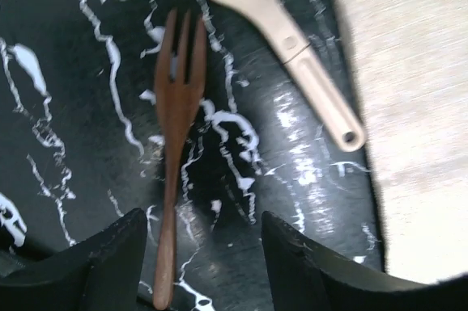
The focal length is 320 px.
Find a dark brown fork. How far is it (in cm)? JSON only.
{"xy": [179, 97], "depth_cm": 15.5}
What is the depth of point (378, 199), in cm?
17.3
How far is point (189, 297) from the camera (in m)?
0.20
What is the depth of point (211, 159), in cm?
17.1
